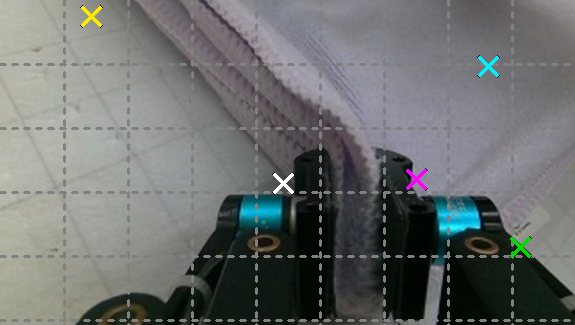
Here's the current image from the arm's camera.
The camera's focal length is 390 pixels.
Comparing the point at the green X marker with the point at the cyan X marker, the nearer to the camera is the point at the green X marker.
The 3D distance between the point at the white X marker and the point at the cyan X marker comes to 5 inches.
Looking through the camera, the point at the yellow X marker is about 5 inches away.
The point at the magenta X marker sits 4 inches from the camera.
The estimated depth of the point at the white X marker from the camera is 4 inches.
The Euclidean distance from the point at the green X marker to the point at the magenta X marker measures 2 inches.
